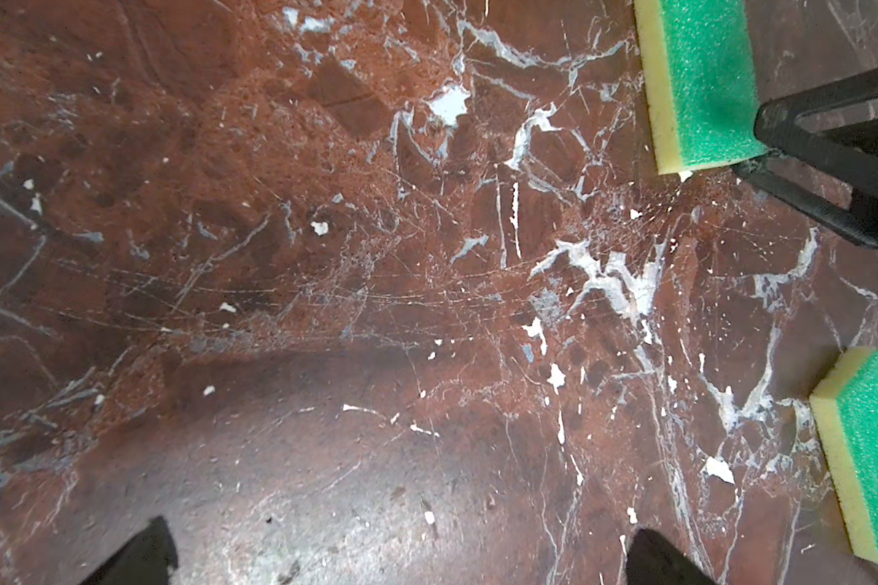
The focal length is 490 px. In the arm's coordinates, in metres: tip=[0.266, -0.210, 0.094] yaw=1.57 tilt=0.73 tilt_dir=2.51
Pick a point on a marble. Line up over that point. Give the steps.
Marble: at (192, 216)
Where the gripper would land: (282, 458)
Error right in the picture ~ -0.032 m
Error up in the picture ~ 0.076 m
Picture right, in the arm's axes = (cos(yaw), sin(yaw)) = (cos(1.57), sin(1.57)) = (0.001, 1.000)
Picture up, in the arm's axes = (-sin(yaw), cos(yaw)) = (-1.000, 0.001)
Move = error right * picture right + error up * picture up = -0.032 * (0.001, 1.000) + 0.076 * (-1.000, 0.001) = (-0.076, -0.032) m
Target = tip + move = (0.266, -0.210) + (-0.076, -0.032) = (0.190, -0.242) m
Length of the move = sqrt((-0.076)**2 + (-0.032)**2) = 0.082 m
Lined up already (within 0.02 m)? 0.082 >= 0.02, so no
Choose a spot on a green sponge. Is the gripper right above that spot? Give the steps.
Green sponge: at (858, 404)
Where the gripper would land: (282, 458)
Error right in the picture ~ 0.363 m
Error up in the picture ~ -0.006 m (as if seen from straight overhead; perspective puts the point's pixel above the landing spot)
Picture right, in the arm's axes = (cos(yaw), sin(yaw)) = (cos(1.57), sin(1.57)) = (0.001, 1.000)
Picture up, in the arm's axes = (-sin(yaw), cos(yaw)) = (-1.000, 0.001)
Move = error right * picture right + error up * picture up = 0.363 * (0.001, 1.000) + (-0.006) * (-1.000, 0.001) = (0.006, 0.363) m
Target = tip + move = (0.266, -0.210) + (0.006, 0.363) = (0.272, 0.153) m
Length of the move = sqrt(0.006**2 + 0.363**2) = 0.363 m
Lined up (within 0.02 m)? 0.363 >= 0.02, so no
